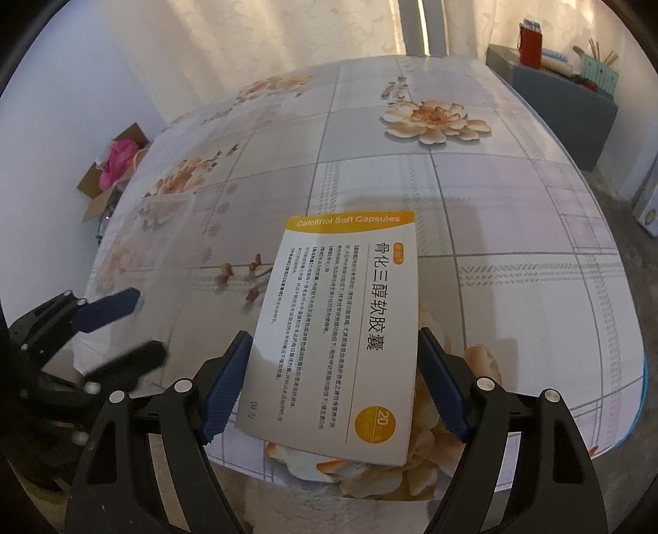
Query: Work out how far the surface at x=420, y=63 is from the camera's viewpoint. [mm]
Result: approx. 287 millimeters
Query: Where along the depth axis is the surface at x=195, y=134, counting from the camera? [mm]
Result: approx. 342 millimeters
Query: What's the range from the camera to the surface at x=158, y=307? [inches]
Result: approx. 7.0 inches
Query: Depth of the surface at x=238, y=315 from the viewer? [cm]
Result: approx. 15.7 centimeters
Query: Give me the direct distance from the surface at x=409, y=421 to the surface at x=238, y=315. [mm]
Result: approx. 122 millimeters
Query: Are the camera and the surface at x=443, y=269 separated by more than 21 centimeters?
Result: no
